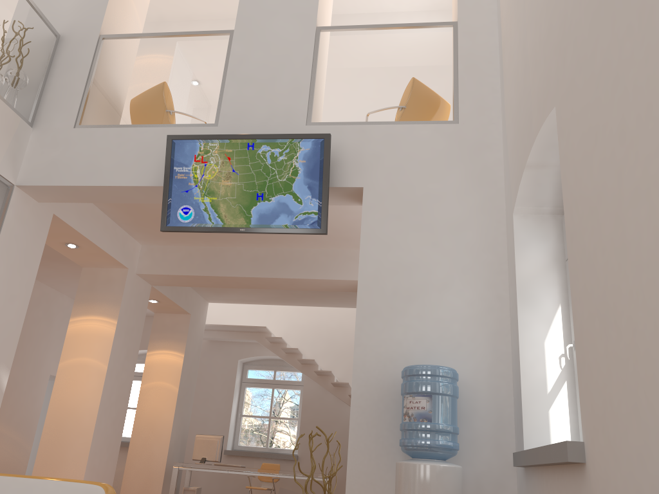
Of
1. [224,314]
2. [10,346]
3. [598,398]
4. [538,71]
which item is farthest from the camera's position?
[224,314]

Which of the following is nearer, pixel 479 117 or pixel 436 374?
pixel 436 374

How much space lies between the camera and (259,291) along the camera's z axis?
915cm

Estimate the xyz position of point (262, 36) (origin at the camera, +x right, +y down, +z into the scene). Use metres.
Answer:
(-0.63, -1.99, 5.42)

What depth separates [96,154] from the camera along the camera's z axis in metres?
5.16

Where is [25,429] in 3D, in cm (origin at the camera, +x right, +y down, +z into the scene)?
(-496, 299, 931)

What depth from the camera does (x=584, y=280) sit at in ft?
7.67

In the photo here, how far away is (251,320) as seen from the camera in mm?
11117

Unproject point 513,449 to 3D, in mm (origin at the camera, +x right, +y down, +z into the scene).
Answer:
(1226, 1351, 3809)

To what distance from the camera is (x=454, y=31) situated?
516 cm

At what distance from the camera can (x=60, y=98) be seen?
5461mm

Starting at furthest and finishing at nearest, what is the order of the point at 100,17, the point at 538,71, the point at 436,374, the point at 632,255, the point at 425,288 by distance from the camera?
the point at 100,17 → the point at 425,288 → the point at 436,374 → the point at 538,71 → the point at 632,255

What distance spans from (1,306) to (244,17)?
3473 mm

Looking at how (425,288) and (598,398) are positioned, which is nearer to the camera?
(598,398)

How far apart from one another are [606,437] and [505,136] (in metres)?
2.96

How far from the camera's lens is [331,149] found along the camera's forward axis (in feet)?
15.9

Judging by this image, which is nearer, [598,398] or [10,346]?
[598,398]

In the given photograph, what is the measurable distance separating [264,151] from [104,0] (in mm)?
2783

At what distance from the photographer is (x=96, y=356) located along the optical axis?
269 inches

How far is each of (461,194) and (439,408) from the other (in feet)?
5.80

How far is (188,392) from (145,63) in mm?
5571

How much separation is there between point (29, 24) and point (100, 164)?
5.07 feet

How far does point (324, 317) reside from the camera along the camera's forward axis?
10947 mm
